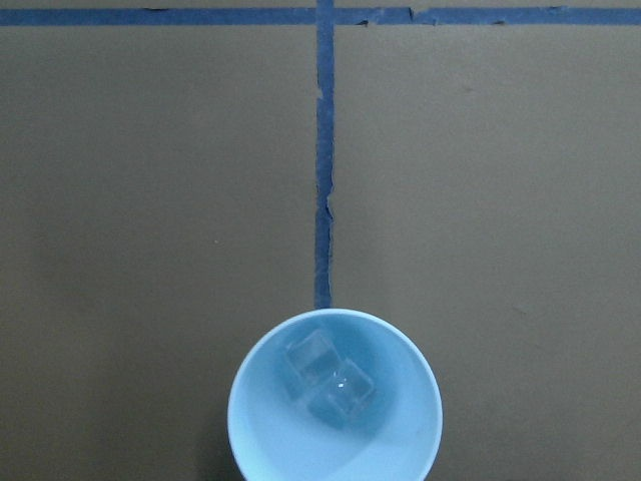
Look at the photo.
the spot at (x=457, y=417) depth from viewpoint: 247 mm
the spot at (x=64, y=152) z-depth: 256 mm
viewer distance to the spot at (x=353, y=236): 253 mm
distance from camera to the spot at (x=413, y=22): 259 mm
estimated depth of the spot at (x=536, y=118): 256 mm
